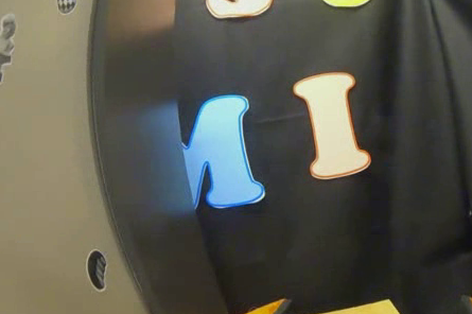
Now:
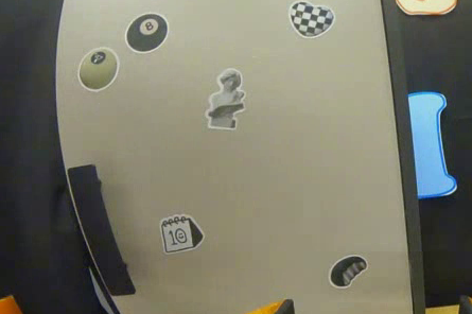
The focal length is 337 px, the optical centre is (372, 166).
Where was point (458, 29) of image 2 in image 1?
[269, 29]
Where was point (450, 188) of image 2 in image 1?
[257, 195]
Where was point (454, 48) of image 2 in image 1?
[263, 49]
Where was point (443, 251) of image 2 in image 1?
[260, 264]
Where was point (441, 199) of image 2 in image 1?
[249, 208]
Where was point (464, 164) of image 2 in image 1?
[272, 170]
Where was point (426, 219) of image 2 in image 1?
[238, 229]
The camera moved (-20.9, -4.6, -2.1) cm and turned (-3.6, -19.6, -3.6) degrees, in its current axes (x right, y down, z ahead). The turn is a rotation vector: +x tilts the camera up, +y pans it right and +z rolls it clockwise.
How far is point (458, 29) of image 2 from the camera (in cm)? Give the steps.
In image 1: (269, 29)
Lens distortion: too large to triangulate
Estimated depth ≈ 85.8 cm
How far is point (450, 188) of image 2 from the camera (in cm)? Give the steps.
In image 1: (257, 195)
Lens distortion: too large to triangulate
Estimated depth ≈ 88.2 cm
